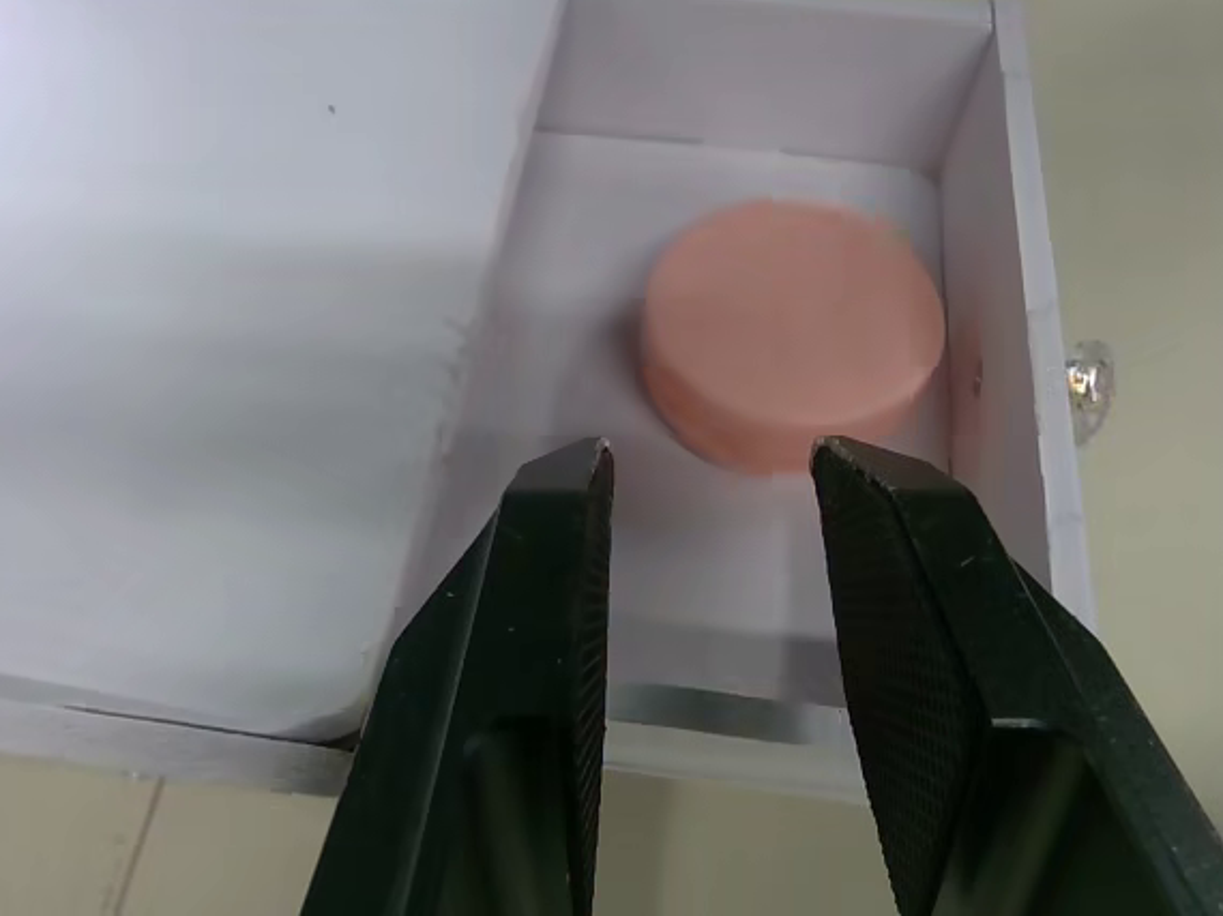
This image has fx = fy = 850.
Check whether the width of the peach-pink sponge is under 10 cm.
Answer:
yes
